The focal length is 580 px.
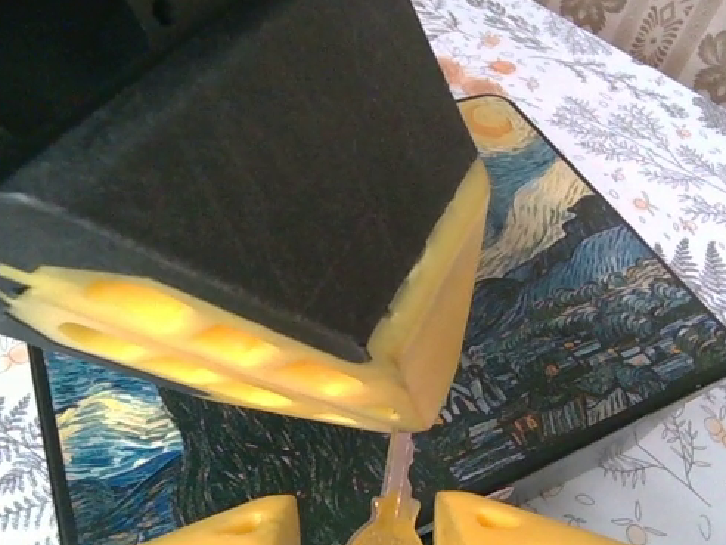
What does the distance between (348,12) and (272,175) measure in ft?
0.085

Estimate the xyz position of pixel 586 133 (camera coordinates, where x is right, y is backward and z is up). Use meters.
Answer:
(0.165, -0.430, 0.102)

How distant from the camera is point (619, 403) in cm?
19.9

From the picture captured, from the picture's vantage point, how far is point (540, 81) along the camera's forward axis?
46.6 centimetres

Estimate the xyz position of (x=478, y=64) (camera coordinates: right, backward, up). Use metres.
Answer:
(0.094, -0.475, 0.168)

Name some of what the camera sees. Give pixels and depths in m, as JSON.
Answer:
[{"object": "box", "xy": [577, 318], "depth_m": 0.220}]

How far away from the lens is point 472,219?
2.92 inches

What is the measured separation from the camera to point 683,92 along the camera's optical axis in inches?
18.57

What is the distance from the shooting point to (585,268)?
23.6 centimetres

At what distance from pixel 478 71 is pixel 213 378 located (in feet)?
1.450

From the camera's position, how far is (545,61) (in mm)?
484

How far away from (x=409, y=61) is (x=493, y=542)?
0.201 feet

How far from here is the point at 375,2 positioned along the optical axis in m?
0.072

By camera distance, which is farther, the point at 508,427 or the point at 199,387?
the point at 508,427

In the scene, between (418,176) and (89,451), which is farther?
(89,451)

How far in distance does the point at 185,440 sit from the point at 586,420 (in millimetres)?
134

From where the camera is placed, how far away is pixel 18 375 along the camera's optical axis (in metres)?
0.282

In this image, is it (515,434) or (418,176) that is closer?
(418,176)
